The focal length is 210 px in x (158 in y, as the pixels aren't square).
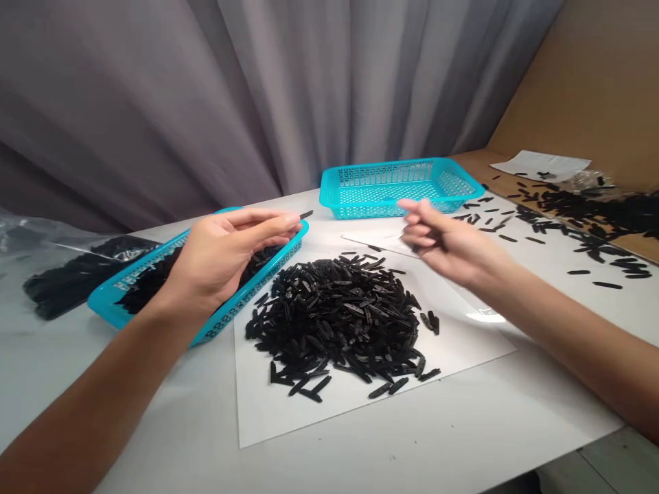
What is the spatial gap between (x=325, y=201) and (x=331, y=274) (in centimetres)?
19.1

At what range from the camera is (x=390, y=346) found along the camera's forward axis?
0.232 meters

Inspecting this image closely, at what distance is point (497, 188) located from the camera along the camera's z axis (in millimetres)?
443

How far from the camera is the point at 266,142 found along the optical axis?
41.0cm

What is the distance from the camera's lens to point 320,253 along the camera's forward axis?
36.9 cm

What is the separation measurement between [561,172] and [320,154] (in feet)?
1.633

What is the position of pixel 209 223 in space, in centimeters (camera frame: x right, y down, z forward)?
(-10.3, -2.7, 18.0)

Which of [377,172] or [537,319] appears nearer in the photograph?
[537,319]

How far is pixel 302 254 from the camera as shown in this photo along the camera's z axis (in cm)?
37.2

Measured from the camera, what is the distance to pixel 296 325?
25.7cm

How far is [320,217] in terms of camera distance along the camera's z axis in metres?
0.444

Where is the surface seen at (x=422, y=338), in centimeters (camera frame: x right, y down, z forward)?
(10.5, 13.8, 24.9)

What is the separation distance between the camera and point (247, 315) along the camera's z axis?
0.296m

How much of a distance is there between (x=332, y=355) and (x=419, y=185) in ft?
1.561

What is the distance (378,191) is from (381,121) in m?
0.184

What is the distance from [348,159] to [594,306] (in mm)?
514

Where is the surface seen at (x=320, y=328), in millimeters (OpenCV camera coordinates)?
(-10, 119, 239)

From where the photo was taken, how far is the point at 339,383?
0.739 feet

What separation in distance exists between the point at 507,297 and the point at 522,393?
0.402 ft
